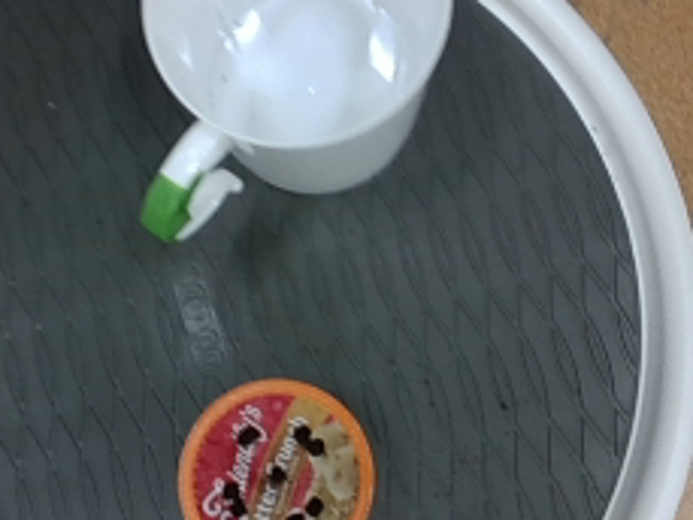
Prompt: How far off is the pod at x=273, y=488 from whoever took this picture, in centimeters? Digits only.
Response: 24.0

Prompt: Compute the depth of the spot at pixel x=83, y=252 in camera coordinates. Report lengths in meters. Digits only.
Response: 0.292

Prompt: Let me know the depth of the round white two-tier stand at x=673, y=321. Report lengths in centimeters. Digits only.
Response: 27.8

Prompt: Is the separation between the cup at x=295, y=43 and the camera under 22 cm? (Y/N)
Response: N

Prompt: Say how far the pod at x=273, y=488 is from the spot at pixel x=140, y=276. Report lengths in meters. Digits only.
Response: 0.088

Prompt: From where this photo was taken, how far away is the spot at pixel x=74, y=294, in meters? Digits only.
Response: 0.290

